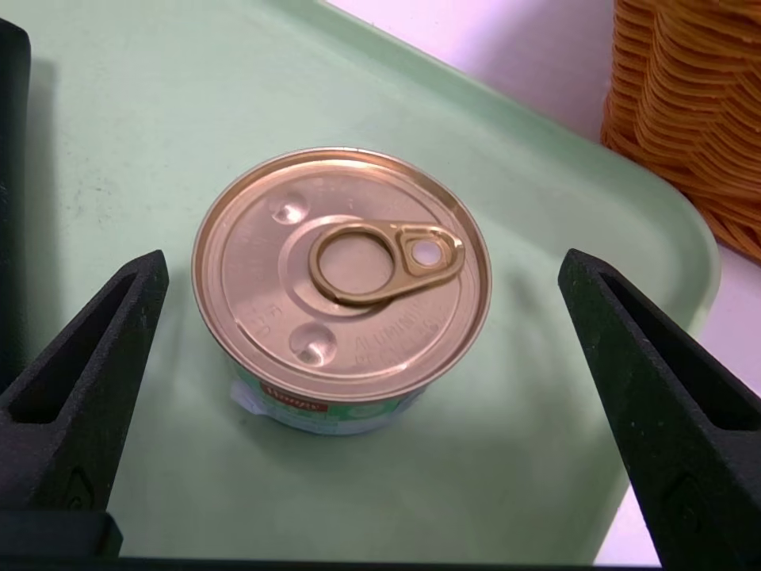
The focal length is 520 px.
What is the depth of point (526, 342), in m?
0.147
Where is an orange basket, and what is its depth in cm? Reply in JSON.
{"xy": [713, 101], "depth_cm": 13.2}
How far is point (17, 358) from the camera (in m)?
0.112
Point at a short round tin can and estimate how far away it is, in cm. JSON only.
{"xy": [342, 280], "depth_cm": 11.5}
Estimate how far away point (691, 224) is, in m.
0.157
